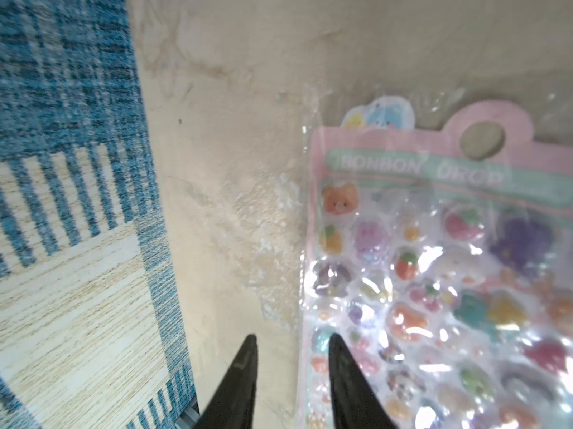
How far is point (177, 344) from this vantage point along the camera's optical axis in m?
0.341

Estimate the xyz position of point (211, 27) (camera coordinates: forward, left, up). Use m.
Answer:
(0.096, 0.030, 0.071)

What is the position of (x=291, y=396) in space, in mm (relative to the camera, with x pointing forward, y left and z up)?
(172, -4, -120)

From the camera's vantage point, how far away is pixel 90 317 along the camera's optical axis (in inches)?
8.73

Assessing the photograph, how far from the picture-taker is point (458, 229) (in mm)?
75

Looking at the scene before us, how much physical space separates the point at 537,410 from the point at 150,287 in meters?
0.298

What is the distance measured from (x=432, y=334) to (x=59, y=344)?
0.902 ft

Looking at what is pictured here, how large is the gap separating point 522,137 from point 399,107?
0.102 ft

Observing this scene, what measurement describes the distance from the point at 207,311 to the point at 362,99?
0.180 m

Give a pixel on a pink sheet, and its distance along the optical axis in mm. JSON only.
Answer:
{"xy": [445, 260], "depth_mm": 81}

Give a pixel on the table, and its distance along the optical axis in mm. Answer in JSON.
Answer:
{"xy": [230, 186], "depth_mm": 125}

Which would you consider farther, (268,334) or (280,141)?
(268,334)

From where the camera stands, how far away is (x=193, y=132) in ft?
0.408

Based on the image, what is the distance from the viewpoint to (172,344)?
0.333 metres

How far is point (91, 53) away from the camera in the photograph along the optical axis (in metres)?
0.159

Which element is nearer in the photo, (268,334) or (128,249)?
(268,334)

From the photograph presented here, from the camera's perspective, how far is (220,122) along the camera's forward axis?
0.112 meters

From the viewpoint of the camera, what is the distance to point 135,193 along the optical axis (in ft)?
0.714

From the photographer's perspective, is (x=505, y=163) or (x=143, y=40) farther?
(x=143, y=40)
